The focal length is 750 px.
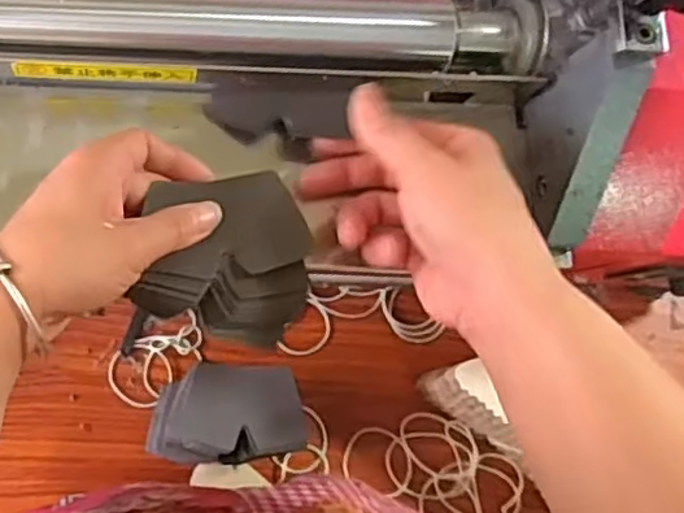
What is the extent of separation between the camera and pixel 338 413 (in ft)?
1.99

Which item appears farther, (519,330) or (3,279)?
(519,330)

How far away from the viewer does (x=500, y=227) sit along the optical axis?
35.9 centimetres

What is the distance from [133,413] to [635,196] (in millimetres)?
366

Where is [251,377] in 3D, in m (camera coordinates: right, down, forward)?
(-0.066, 0.082, 0.525)

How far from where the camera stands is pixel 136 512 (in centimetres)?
39.6

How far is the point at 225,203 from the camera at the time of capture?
14.88 inches

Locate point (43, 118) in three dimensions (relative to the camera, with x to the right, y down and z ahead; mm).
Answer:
(-170, -78, 399)

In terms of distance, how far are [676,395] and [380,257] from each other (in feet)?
0.42

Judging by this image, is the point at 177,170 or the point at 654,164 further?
the point at 654,164

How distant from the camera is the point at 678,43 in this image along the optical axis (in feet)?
1.36

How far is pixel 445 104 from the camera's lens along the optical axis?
464 mm

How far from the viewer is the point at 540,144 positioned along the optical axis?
458mm

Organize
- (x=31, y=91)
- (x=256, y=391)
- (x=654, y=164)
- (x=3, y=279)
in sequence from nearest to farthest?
(x=3, y=279), (x=31, y=91), (x=654, y=164), (x=256, y=391)

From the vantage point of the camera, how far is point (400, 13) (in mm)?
424

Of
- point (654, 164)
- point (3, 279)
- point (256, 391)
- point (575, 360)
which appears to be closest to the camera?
point (3, 279)

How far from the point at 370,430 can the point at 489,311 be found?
0.928 ft

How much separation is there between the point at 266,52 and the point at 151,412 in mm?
299

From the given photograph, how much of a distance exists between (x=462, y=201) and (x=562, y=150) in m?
0.11

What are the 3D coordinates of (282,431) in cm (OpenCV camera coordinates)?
(-4.5, 11.7, 52.8)

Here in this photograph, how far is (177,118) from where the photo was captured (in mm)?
423

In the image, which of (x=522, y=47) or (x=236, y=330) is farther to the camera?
(x=522, y=47)

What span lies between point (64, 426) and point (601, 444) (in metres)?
0.38
